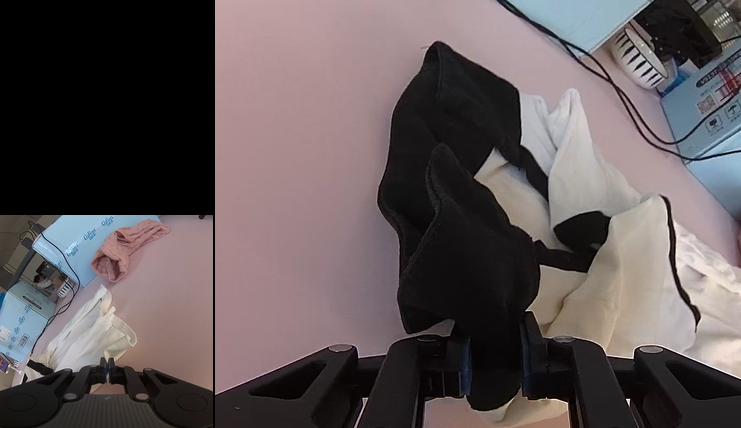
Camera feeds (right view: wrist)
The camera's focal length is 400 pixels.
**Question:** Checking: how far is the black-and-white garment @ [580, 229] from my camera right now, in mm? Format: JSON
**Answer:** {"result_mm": 252}

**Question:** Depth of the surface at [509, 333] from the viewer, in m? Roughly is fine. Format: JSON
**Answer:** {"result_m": 0.12}

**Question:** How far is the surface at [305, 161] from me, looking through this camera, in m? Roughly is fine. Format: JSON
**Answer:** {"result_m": 0.18}

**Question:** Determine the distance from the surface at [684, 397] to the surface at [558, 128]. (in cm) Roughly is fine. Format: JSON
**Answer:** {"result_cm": 25}

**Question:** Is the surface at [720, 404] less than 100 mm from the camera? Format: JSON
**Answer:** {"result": true}

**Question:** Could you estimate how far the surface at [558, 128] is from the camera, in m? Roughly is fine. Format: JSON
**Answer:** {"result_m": 0.29}

